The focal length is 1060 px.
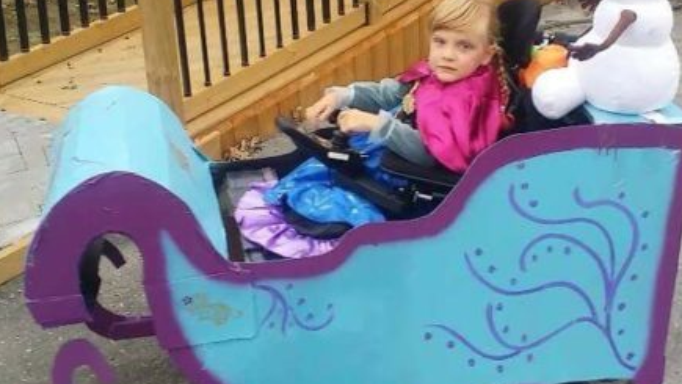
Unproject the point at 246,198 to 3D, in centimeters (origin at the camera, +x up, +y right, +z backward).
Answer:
(-2, -26, -304)

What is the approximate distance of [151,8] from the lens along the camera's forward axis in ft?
13.3

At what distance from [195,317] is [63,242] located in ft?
1.16

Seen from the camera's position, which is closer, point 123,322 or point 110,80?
point 123,322

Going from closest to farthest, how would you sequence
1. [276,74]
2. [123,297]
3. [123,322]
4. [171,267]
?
[171,267], [123,322], [123,297], [276,74]

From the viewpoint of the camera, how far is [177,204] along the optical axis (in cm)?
243

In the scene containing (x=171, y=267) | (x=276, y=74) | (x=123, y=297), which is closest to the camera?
(x=171, y=267)

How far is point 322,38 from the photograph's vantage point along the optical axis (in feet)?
16.7

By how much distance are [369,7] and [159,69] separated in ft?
4.92

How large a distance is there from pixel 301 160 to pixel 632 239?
1036 mm

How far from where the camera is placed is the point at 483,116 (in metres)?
2.82

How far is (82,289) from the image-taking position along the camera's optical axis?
2.57 m

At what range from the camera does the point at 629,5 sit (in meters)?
2.60

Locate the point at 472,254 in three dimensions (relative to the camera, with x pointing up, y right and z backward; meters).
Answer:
(-0.15, 0.32, -2.60)

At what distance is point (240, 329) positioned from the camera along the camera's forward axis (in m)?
2.57

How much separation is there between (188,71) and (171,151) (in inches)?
74.2

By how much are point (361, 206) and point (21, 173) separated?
1950 millimetres

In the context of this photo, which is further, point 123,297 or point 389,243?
point 123,297

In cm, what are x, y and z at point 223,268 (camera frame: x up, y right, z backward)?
(-18, -27, -251)

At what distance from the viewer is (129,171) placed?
2.40 metres

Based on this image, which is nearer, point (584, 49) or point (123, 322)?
point (584, 49)

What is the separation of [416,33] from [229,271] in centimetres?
332

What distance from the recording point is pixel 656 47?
2.61m
